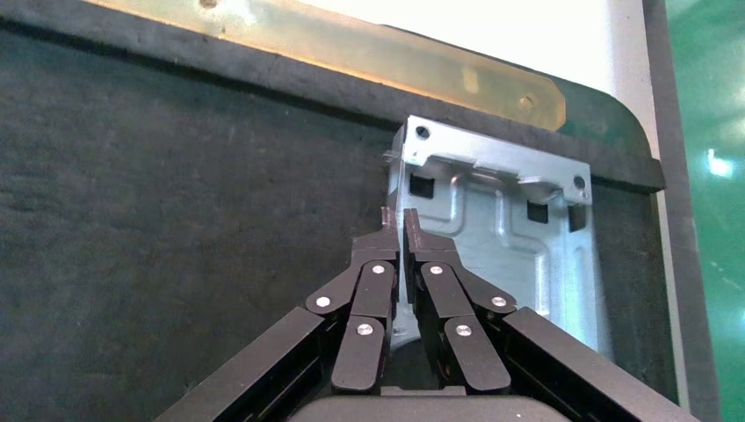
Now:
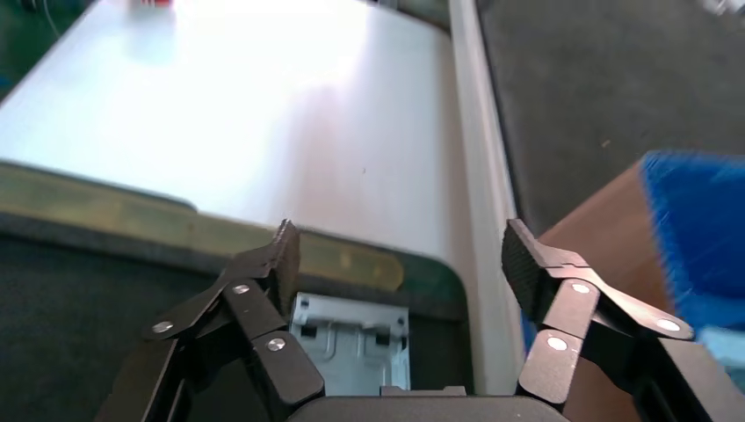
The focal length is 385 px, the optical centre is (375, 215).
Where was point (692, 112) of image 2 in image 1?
out of view
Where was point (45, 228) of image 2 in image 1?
out of view
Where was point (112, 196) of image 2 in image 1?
out of view
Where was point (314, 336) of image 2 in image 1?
[429, 194]
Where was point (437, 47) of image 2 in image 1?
out of view
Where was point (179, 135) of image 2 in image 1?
out of view
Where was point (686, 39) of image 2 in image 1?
out of view
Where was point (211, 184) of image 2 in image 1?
out of view
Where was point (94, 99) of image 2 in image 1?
out of view
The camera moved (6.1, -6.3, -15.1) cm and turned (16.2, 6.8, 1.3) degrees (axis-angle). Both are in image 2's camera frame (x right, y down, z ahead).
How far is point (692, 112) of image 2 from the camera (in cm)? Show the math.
Match in image 1: out of view, so can't triangulate
Estimated depth ≈ 42.3 cm
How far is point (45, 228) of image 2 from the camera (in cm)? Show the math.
Match in image 1: out of view, so can't triangulate
Estimated depth ≈ 31.4 cm
